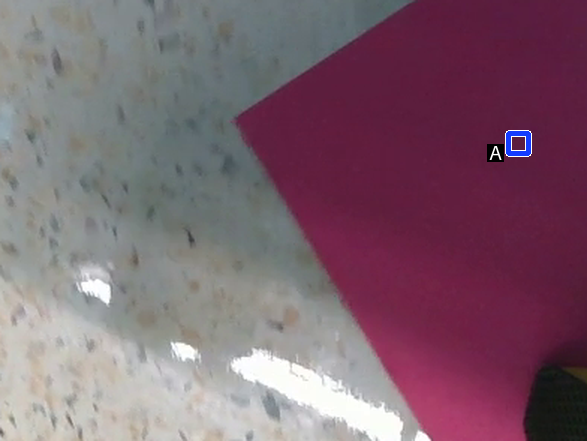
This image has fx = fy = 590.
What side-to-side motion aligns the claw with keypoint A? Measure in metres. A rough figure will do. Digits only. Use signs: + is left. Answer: -0.04
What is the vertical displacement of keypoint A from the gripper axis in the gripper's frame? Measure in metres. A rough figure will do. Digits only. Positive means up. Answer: 0.04
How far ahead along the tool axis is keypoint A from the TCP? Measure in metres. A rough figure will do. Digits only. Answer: 0.01
